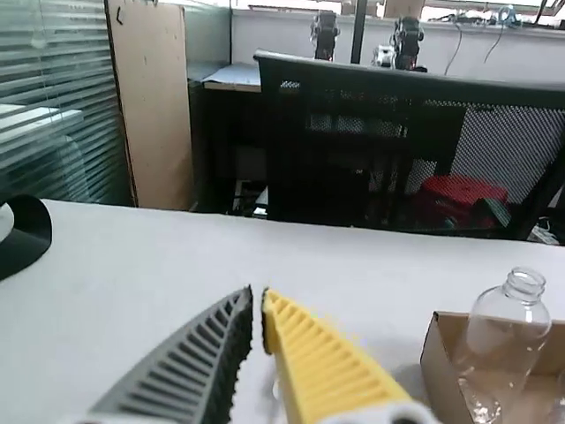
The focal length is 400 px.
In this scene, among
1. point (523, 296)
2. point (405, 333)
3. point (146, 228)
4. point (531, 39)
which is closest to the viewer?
point (523, 296)

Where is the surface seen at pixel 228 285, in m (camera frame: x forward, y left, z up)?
(0.432, 0.060, -0.078)

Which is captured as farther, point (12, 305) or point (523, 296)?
point (12, 305)

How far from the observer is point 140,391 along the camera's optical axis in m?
0.082

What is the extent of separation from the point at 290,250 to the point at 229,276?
3.57 inches

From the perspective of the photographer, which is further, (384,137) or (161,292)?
(384,137)

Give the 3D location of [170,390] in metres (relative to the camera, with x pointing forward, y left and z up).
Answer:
(0.084, 0.024, -0.037)

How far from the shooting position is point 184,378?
3.44 inches

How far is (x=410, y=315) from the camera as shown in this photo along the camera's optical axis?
1.321 ft

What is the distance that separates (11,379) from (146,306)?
12.1 cm

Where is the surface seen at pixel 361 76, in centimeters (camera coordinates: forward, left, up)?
(73.2, -14.3, 25.2)

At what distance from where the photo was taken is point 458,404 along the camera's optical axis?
266 mm

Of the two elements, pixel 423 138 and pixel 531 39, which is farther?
pixel 531 39

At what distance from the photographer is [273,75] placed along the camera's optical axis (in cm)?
76.7

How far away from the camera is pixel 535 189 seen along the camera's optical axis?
2.585 feet

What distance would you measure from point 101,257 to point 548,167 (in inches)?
31.04

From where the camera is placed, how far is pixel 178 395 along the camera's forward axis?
8.3 centimetres

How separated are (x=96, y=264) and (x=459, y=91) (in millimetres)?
629

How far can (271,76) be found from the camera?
0.770 metres

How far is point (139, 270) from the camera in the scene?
17.88 inches

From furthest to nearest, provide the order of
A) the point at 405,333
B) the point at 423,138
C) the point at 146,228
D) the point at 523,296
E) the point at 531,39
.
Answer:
the point at 531,39, the point at 423,138, the point at 146,228, the point at 405,333, the point at 523,296

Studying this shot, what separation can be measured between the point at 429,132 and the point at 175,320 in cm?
60.2

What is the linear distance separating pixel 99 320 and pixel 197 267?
0.383 ft
